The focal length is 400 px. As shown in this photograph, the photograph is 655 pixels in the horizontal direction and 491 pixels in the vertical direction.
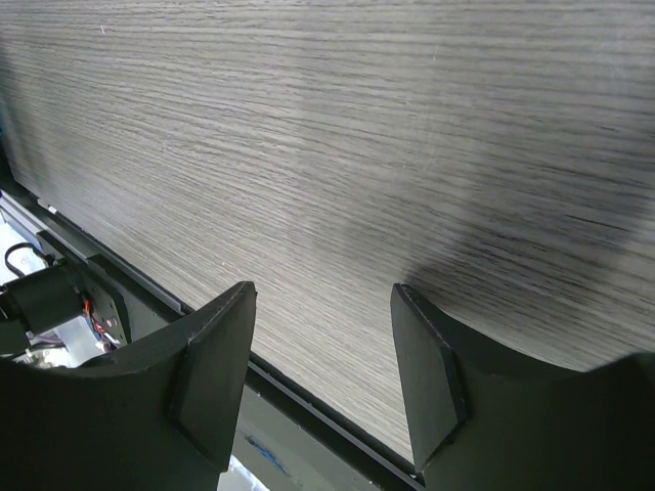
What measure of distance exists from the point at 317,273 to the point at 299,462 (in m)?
0.157

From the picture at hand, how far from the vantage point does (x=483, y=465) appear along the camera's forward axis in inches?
2.72

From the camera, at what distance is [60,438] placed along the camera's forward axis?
48 millimetres

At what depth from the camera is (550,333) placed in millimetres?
119

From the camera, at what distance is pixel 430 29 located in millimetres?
108

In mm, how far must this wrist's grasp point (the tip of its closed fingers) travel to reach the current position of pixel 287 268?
47

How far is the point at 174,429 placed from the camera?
75mm

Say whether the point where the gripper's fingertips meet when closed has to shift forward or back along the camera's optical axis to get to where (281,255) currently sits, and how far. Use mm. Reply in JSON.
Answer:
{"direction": "forward", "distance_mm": 41}

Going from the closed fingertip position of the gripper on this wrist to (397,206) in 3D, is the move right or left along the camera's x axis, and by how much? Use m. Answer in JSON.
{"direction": "right", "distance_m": 0.026}

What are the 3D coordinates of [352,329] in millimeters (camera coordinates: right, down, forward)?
(10, 38, 178)

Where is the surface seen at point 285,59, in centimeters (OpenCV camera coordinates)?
(-1.6, -6.7, 14.5)

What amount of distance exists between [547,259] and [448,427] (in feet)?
0.191

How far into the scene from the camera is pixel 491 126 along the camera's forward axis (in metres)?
0.107

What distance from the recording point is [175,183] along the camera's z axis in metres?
0.232

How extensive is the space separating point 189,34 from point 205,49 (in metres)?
0.011

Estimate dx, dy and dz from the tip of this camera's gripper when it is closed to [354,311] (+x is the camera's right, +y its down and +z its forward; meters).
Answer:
(0.014, 0.011, 0.023)

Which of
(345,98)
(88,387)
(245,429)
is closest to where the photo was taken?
(88,387)

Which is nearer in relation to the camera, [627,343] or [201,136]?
[627,343]

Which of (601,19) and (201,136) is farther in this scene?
(201,136)

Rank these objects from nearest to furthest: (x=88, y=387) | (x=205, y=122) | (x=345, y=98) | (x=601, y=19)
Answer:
1. (x=88, y=387)
2. (x=601, y=19)
3. (x=345, y=98)
4. (x=205, y=122)

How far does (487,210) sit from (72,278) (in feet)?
1.434

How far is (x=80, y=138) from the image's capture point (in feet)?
0.987

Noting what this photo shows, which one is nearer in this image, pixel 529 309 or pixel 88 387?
pixel 88 387

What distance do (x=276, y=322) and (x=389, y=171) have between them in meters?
0.117

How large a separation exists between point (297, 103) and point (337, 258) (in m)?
0.063

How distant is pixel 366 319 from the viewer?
0.169 metres

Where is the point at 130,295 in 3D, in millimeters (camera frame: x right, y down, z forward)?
(-180, 45, 361)
